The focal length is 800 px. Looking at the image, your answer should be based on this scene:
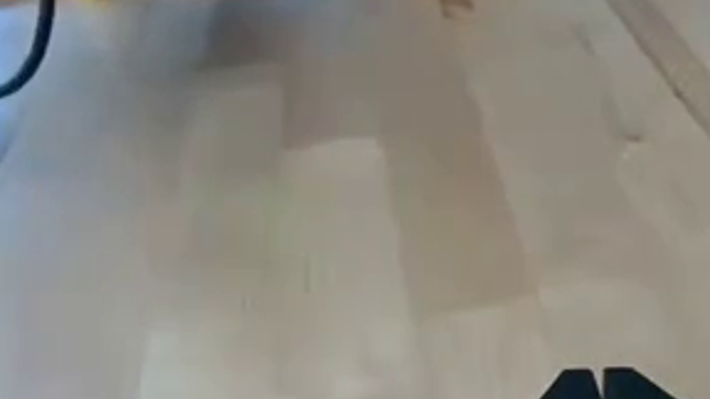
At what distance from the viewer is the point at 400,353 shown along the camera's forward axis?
26.5 centimetres

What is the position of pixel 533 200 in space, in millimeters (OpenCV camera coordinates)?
(72, 0, 316)

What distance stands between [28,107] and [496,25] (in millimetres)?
257

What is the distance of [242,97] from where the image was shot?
1.426 feet

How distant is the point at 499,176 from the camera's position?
334mm

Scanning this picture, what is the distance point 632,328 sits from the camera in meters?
0.25

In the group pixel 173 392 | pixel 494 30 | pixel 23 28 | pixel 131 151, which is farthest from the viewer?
pixel 23 28

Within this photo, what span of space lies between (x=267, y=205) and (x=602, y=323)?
0.513 feet

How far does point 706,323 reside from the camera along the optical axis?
244 millimetres

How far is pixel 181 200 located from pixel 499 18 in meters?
0.21

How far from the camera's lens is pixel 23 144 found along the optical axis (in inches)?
17.19

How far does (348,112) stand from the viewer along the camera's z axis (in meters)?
0.40

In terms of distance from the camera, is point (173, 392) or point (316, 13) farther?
point (316, 13)

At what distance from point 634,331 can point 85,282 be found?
212 millimetres

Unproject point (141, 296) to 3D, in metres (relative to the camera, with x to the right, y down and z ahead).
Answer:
(-0.078, 0.037, 0.318)

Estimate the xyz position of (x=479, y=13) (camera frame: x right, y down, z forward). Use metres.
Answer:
(0.073, -0.107, 0.466)

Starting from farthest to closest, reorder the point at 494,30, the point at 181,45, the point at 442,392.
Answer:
the point at 181,45
the point at 494,30
the point at 442,392

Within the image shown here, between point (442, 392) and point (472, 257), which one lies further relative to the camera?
point (472, 257)

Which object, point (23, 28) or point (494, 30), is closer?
point (494, 30)

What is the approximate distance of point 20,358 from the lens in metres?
0.30

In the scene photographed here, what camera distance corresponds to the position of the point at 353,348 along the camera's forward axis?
0.27 metres

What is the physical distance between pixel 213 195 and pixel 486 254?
0.13 metres

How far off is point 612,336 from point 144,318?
0.555ft
